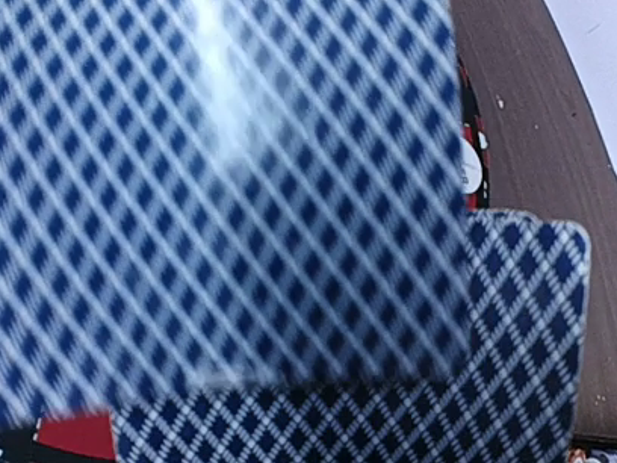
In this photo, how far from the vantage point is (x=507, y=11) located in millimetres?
479

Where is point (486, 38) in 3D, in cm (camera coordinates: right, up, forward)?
(16.7, 18.1, 44.1)

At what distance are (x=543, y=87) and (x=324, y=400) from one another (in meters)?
0.500

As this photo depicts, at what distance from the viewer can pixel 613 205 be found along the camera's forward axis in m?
0.472

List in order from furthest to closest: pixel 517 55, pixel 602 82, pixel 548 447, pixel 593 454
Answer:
pixel 602 82, pixel 517 55, pixel 593 454, pixel 548 447

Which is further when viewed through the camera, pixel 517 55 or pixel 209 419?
pixel 517 55

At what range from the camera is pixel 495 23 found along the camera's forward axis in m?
0.459

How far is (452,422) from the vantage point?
5.6 cm

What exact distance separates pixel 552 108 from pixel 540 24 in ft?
0.393

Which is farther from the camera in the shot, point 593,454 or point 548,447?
point 593,454

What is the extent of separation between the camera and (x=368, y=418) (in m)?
0.058

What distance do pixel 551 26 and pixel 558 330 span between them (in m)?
0.586

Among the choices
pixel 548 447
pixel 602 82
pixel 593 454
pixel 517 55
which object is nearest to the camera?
pixel 548 447

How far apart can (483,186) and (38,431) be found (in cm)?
33.1

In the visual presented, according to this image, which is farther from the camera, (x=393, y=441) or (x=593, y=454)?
(x=593, y=454)

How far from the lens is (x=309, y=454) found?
5.8 cm

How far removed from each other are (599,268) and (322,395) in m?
0.458

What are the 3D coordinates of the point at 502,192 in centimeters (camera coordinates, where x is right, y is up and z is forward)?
(15.4, 3.0, 38.6)

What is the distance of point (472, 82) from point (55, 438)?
0.395 metres

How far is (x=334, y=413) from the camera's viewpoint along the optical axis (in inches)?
2.30

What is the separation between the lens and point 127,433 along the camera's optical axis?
0.054m

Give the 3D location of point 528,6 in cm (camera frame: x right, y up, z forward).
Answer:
(24.9, 25.4, 50.6)

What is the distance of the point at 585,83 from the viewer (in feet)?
1.710
